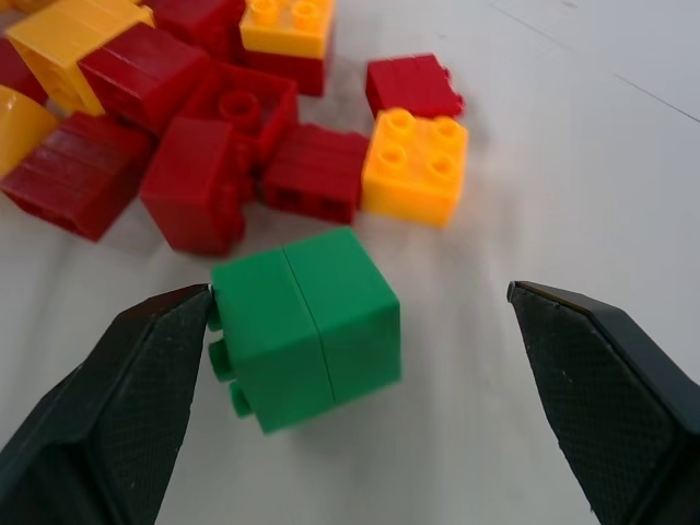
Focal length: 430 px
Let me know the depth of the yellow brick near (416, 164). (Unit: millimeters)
Approx. 144 mm.
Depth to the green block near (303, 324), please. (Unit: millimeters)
Approx. 94 mm.
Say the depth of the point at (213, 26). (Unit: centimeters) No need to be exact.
Approx. 16 cm.
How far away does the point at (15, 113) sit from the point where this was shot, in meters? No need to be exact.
Approx. 0.14 m.
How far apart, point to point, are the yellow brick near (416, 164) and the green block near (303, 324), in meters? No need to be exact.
Approx. 0.08 m.
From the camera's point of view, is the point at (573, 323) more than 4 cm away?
Yes.
